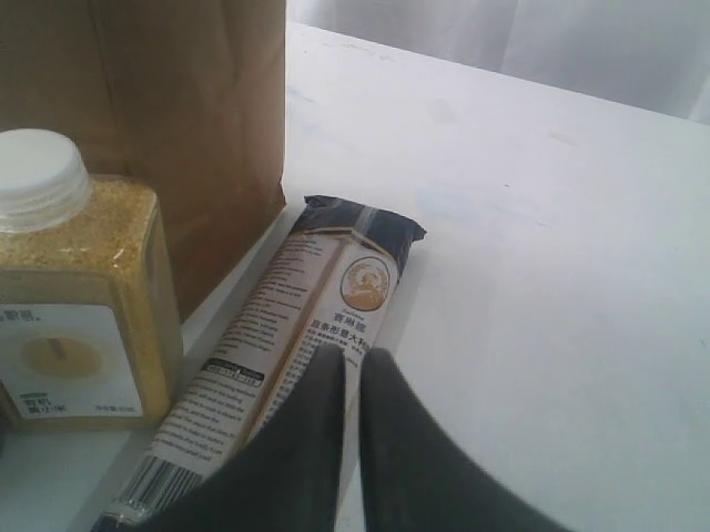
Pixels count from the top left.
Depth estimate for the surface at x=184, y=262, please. 33.3 cm.
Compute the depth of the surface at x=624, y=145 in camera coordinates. 57.4 cm.
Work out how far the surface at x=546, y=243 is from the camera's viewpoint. 45.0 cm.
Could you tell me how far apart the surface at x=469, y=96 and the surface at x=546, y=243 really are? 24.3 cm.
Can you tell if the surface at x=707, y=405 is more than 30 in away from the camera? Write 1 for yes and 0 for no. 0
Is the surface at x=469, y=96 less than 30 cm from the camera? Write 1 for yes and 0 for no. 0
